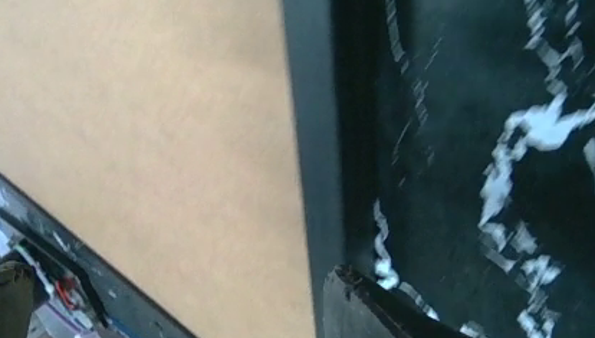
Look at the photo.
* **range the surface at <61, 74> to the surface at <393, 304>:** 0.212 meters.
* **measured depth of the surface at <15, 227>:** 0.590 meters.
* **depth at the surface at <36, 200>:** 0.436 meters.
